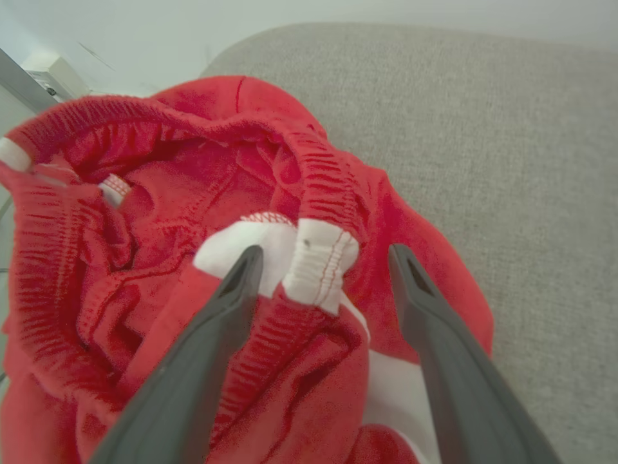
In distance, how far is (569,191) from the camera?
0.473 feet

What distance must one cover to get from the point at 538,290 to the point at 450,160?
7.7 centimetres

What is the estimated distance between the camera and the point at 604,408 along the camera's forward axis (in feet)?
0.32

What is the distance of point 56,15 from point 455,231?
60.1cm

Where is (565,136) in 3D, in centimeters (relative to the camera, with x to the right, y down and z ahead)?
(14.1, -5.3, 16.4)

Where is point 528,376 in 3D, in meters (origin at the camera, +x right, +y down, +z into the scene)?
(0.080, 0.053, 0.106)

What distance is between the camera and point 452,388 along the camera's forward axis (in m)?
0.06

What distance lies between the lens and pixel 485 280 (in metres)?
0.13

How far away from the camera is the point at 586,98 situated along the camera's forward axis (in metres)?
0.18

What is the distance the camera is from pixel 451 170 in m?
0.16

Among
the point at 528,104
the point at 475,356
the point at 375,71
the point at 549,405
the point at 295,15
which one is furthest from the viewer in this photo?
the point at 295,15

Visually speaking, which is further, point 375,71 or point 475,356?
point 375,71

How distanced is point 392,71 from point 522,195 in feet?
0.39

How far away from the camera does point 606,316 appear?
11.2 centimetres

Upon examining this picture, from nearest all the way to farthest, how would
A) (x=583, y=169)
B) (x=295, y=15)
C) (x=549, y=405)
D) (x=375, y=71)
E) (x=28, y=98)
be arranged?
(x=549, y=405) < (x=583, y=169) < (x=375, y=71) < (x=295, y=15) < (x=28, y=98)

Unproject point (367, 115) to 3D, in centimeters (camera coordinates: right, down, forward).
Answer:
(3.6, -7.1, 19.1)

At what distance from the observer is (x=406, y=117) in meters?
0.19

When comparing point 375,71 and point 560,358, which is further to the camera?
point 375,71

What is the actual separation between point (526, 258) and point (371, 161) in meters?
0.09

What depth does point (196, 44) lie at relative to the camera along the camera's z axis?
0.42 meters

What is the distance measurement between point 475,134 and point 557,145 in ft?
0.14

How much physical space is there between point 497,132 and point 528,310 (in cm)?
10.3

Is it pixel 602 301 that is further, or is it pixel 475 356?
pixel 602 301
